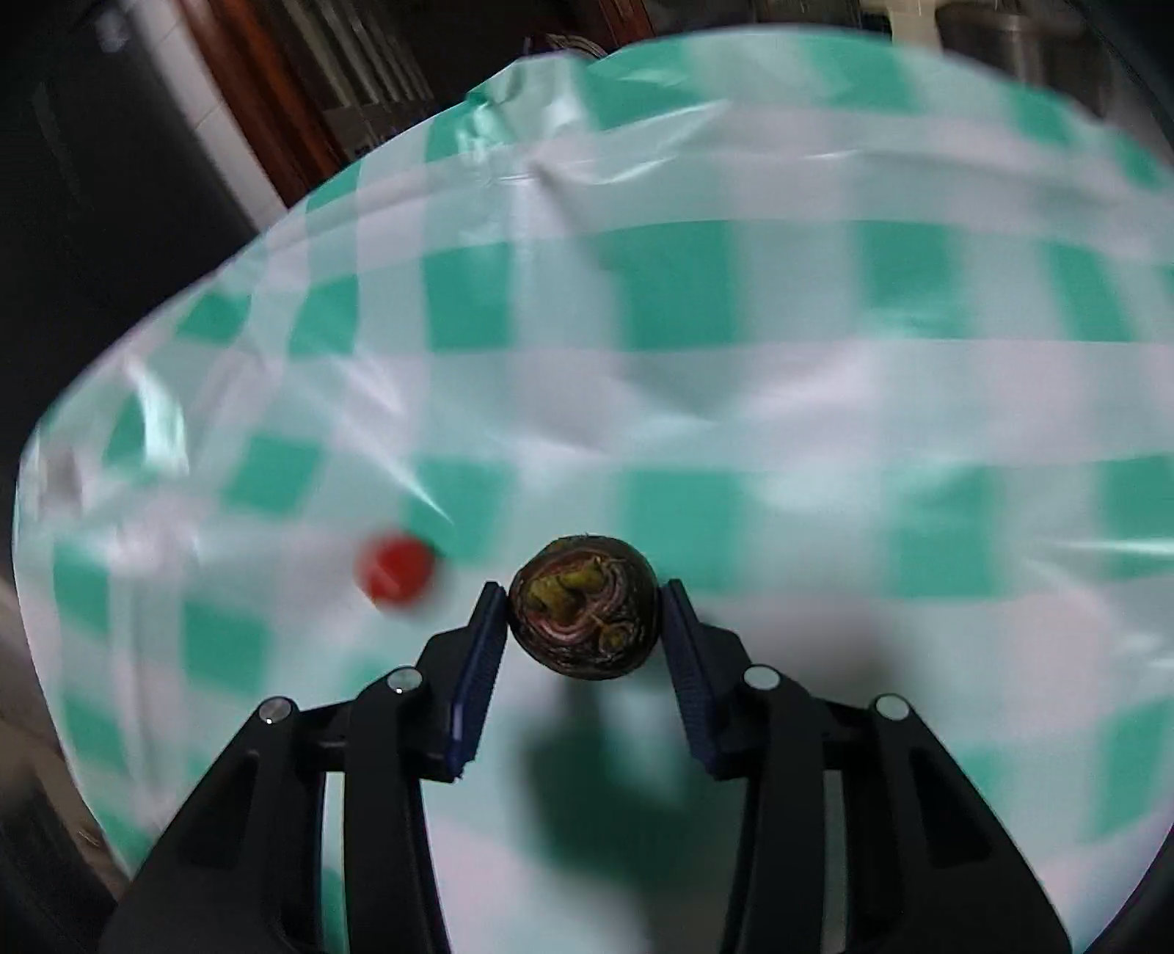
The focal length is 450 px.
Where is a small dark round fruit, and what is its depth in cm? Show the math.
Position in the image: (585, 597)
Edge pixels: (511, 607), (657, 607)
Apparent span = 657 - 511 = 146 px
Physical span ≈ 3.8 cm
Distance from the camera = focal length · physical span / apparent span = 450 · 3.8 / 146 = 11.7 cm
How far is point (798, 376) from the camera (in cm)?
17.5
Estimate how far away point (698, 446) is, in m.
0.191
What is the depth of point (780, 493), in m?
0.170
